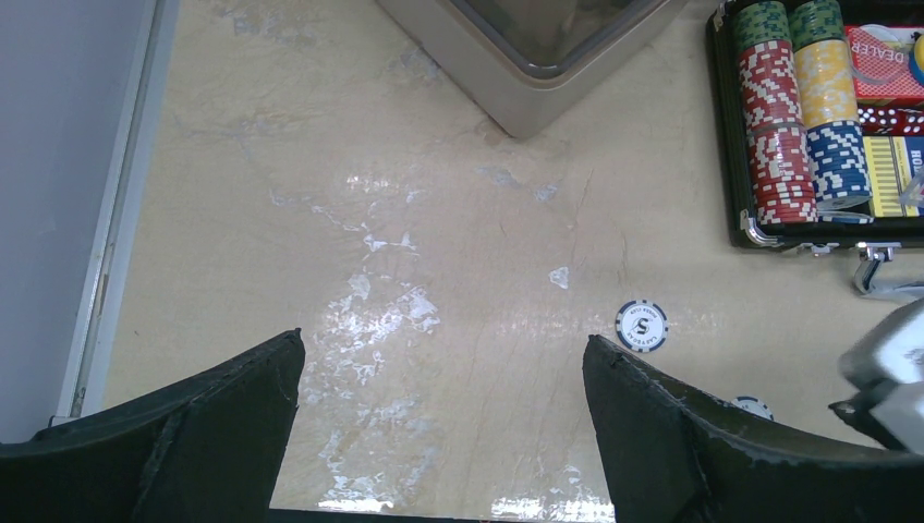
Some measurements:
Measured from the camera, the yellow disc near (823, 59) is 35 centimeters away.
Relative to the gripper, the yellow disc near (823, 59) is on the right.
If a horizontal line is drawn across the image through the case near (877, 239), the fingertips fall below it.
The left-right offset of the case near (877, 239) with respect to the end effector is 31 centimeters right.
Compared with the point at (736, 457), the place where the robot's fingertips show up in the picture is higher.
